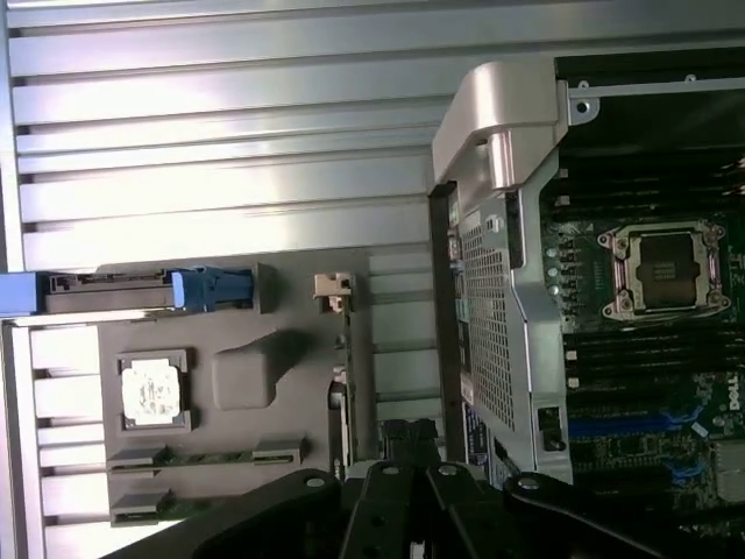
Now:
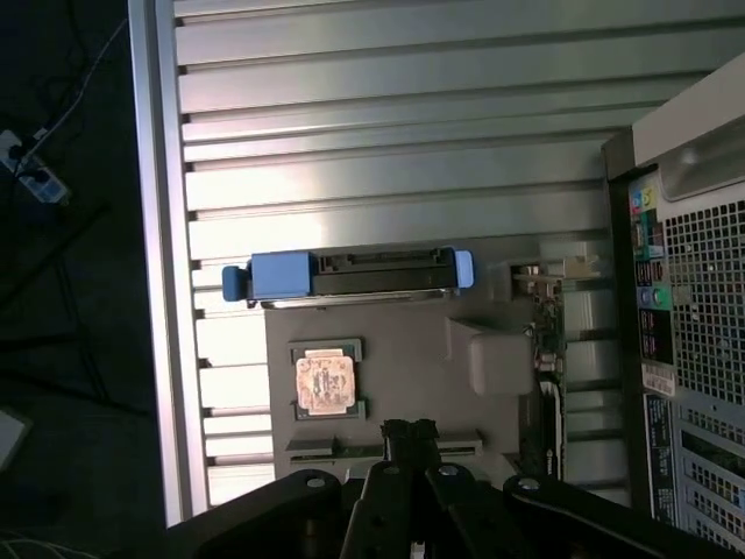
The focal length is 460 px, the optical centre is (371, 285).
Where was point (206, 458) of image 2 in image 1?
[41, 468]
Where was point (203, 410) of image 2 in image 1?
[39, 421]
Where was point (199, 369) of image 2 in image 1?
[35, 380]
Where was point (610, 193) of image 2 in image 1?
[430, 208]
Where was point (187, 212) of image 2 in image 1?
[23, 223]
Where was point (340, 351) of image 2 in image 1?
[166, 361]
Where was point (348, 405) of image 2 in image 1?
[173, 415]
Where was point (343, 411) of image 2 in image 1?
[169, 421]
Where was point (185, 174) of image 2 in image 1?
[20, 185]
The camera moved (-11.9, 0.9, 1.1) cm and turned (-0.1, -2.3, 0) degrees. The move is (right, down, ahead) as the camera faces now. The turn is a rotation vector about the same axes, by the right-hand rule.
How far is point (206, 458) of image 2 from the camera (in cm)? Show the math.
Match in image 1: (41, 468)
Lens distortion: small
With the camera's turn undone = (41, 468) rotated by (0.1, 2.3, 0) degrees = (68, 462)
Disparity in x = 68 − 206 = -138 px
Pixels from centre = 68 − 371 = -303 px
Depth = (focal length × move right − pixels from centre × move ahead) ÷ disparity = (460 × (-11.9) − (-303) × 1.1) ÷ (-138) = (-5474 − (-333.3)) ÷ (-138) = -5140.7 ÷ (-138) = 37.3 cm
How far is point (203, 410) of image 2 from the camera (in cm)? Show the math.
Match in image 1: (39, 421)
Lens distortion: small
With the camera's turn undone = (39, 421) rotated by (0.1, 2.3, 0) degrees = (66, 416)
Disparity in x = 66 − 203 = -137 px
Pixels from centre = 66 − 371 = -305 px
Depth = (focal length × move right − pixels from centre × move ahead) ÷ disparity = (460 × (-11.9) − (-305) × 1.1) ÷ (-137) = (-5474 − (-335.5)) ÷ (-137) = -5138.5 ÷ (-137) = 37.5 cm
